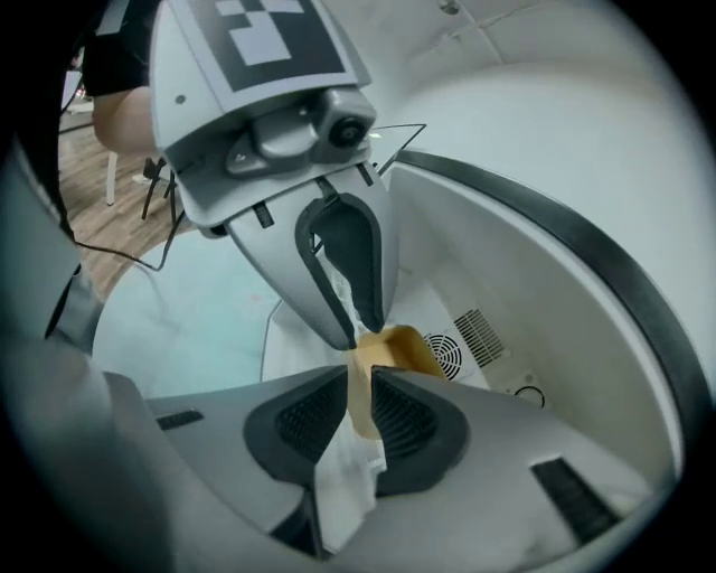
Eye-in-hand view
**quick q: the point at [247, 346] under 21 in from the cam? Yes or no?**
yes

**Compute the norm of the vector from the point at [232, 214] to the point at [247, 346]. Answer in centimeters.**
My estimate is 38.5 cm.

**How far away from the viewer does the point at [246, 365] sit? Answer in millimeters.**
313 mm from the camera.

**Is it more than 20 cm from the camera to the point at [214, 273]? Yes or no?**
yes

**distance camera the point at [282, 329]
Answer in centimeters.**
It's about 38.0 cm away.

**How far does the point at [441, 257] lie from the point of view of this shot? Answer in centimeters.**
Approximately 31.7 cm.

